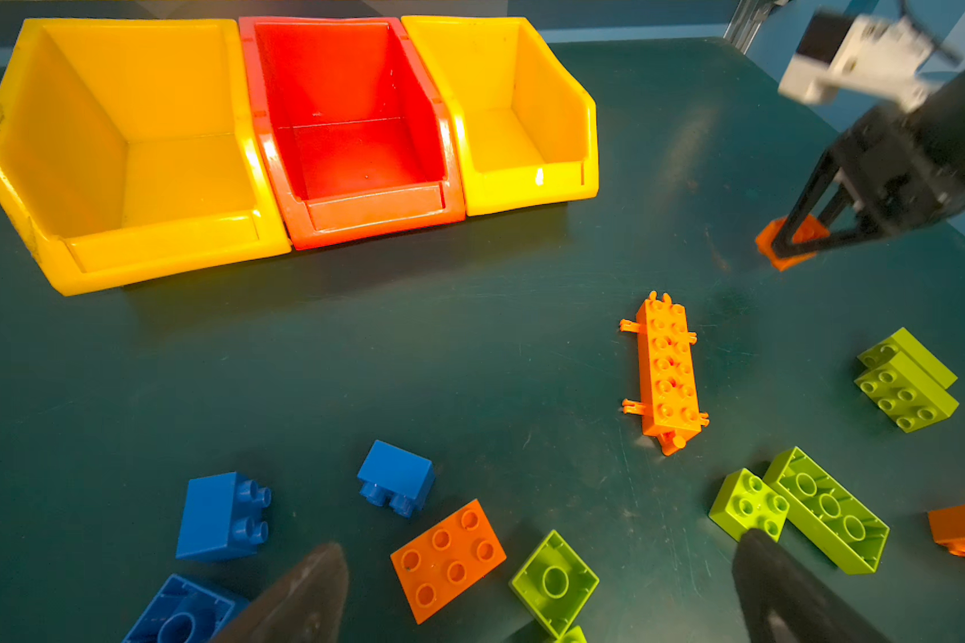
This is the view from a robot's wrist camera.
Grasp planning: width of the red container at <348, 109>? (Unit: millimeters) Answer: ~114 mm
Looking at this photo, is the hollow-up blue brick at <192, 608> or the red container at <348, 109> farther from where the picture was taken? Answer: the red container
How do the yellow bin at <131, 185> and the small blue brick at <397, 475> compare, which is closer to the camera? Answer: the small blue brick
